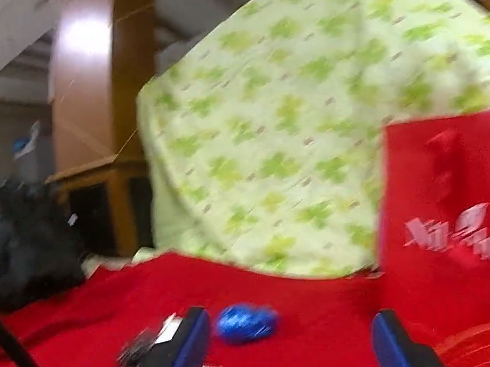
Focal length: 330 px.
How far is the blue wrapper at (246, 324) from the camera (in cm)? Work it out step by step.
Actual size ≈ 6.9 cm
Opposite edges: (246, 303), (246, 344)
Size in the image = 344 − 303 = 41 px
Distance from the camera = focal length × actual size ÷ size in the image = 330 × 6.9 ÷ 41 = 55.5 cm
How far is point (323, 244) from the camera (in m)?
0.995
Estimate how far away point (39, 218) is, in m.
0.893
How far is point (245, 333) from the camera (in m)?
0.514
